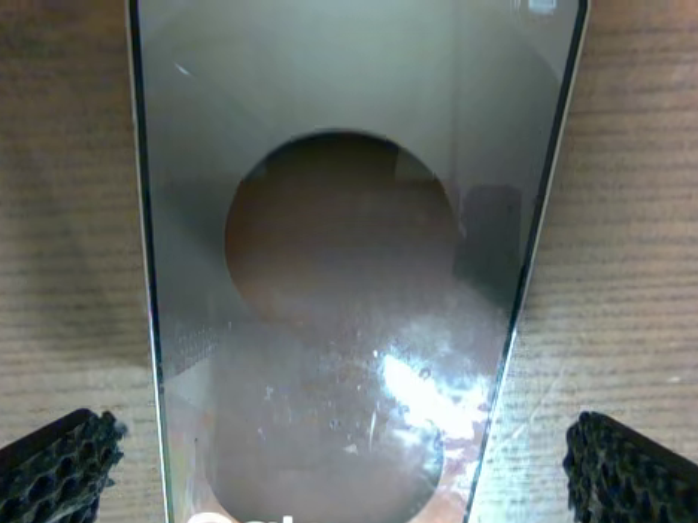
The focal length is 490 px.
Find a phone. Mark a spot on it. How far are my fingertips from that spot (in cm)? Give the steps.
Where the fingertips would meet: pixel (337, 440), depth: about 9.5 cm
Phone: pixel (349, 121), depth: about 9.3 cm
Ahead = object depth - fingertip depth = 9.3 - 9.5 = -0.2 cm
Right of the fingertips: about 0.2 cm
Down from the fingertips: about -6.2 cm
Straight-line distance = sqrt(ahead^2 + right^2 + down^2) = sqrt((-0.2)^2 + 0.2^2 + (-6.2)^2) = 6.2 cm
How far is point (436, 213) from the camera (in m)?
0.100
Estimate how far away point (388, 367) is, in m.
0.110
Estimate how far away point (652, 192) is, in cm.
10.6
